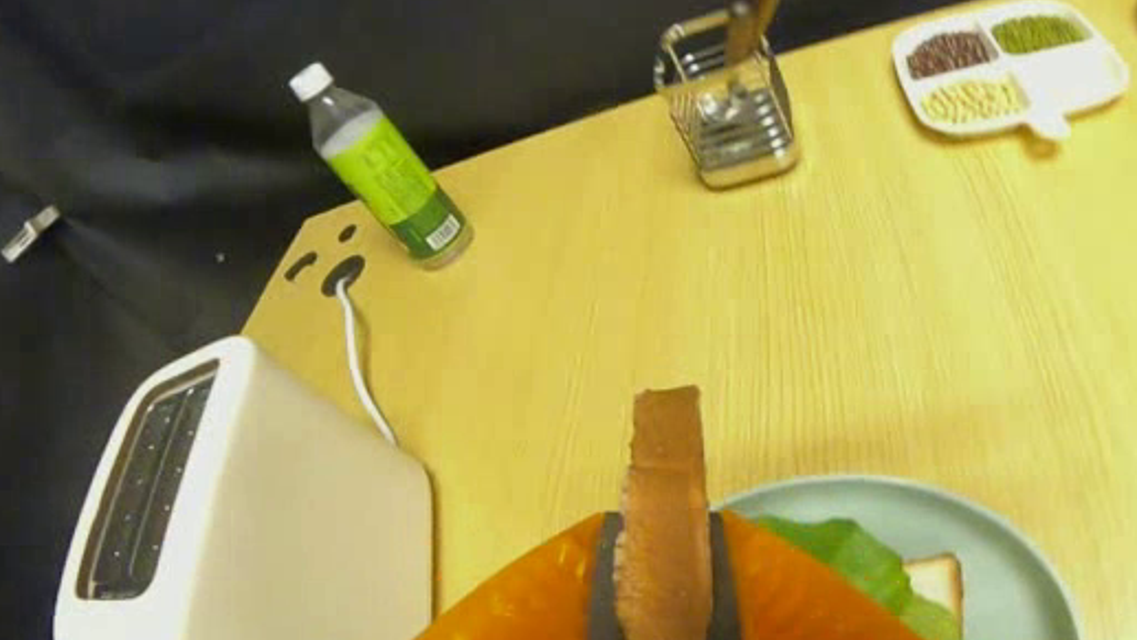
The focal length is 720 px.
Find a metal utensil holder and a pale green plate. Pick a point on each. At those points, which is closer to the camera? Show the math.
Metal utensil holder: pixel (731, 102), depth ≈ 46.4 cm
Pale green plate: pixel (1017, 575), depth ≈ 22.6 cm
Compare the depths: 22.6 < 46.4
Answer: pale green plate
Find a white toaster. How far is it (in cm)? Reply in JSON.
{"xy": [236, 542], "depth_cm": 21.2}
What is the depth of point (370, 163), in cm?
53.3
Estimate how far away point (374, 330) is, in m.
0.566
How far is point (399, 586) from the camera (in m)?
0.291
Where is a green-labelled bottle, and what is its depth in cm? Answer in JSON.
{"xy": [383, 168], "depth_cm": 54.0}
